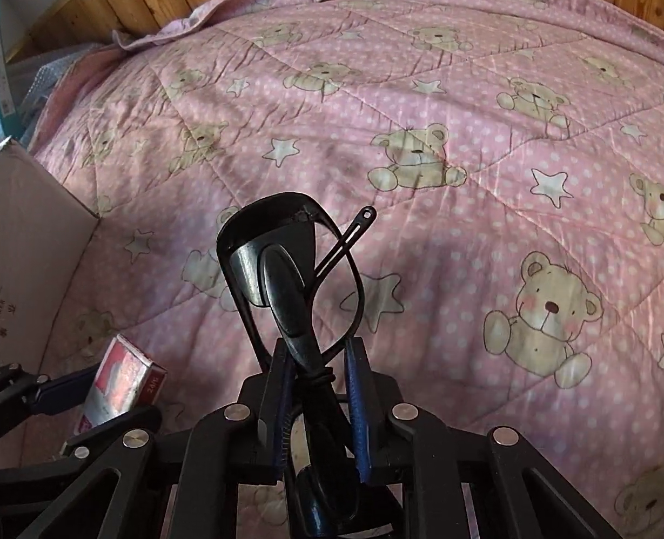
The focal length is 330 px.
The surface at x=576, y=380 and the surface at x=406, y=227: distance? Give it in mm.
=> Around 117 mm.
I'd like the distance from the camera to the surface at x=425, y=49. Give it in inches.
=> Around 9.9 in.
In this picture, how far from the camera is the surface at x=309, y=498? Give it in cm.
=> Around 8.6 cm.
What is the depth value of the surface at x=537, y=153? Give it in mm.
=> Around 174 mm.
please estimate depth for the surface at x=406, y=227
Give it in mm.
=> Around 170 mm.
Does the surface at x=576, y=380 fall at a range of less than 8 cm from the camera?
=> No.
